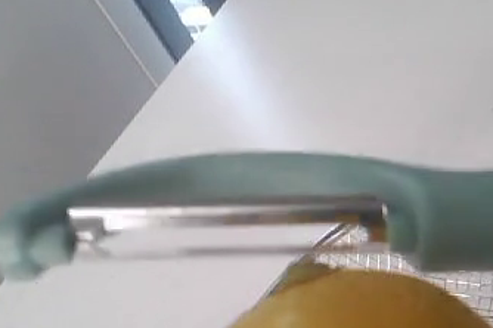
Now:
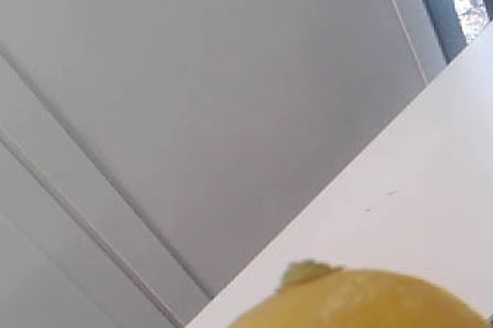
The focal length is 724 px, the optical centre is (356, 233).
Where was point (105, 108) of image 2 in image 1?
out of view
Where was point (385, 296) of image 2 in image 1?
moved
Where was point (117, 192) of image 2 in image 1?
out of view
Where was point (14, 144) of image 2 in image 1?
out of view
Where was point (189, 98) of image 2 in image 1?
out of view
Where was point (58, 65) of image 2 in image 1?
out of view
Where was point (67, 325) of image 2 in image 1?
out of view
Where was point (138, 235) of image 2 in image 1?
out of view
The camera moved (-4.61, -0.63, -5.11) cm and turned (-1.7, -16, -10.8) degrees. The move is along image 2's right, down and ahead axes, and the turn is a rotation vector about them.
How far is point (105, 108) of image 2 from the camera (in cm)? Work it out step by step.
In image 1: out of view, so can't triangulate
Depth by eye ~ 93.2 cm
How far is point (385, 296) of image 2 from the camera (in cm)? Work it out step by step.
In image 1: it moved, so can't triangulate
Depth by eye ~ 9.6 cm
